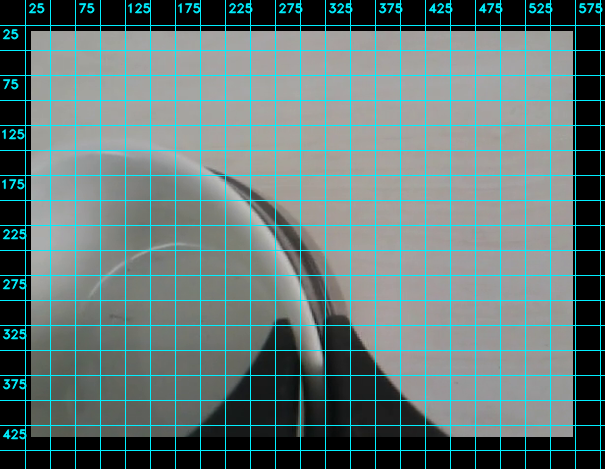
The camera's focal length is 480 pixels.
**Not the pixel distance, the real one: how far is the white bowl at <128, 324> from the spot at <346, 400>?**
Approx. 10.0 centimetres.

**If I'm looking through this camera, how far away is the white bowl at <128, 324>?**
Approx. 15.8 centimetres.

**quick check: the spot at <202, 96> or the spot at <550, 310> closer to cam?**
The spot at <550, 310>.

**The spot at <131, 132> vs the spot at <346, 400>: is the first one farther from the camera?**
Yes.

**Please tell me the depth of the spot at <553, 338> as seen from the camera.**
Approx. 16.9 centimetres.

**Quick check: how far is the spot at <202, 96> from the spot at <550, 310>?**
Approx. 18.1 centimetres.

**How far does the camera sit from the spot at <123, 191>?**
Approx. 14.2 centimetres.

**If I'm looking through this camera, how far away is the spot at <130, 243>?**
Approx. 15.8 centimetres.

